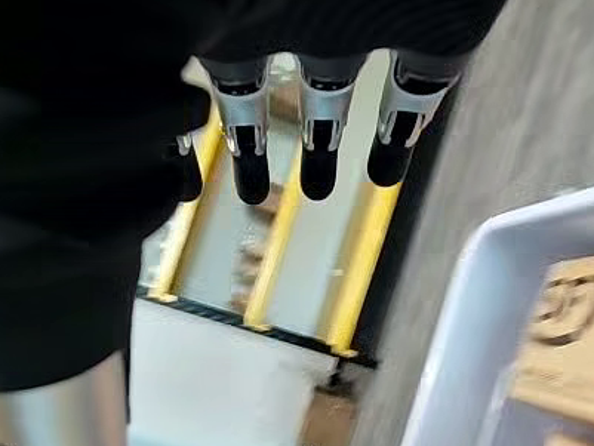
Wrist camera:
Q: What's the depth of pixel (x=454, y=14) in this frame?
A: Approximately 8.1 centimetres.
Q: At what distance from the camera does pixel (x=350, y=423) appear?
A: 143.4 centimetres.
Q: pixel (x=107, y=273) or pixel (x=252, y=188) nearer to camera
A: Going with pixel (x=107, y=273).
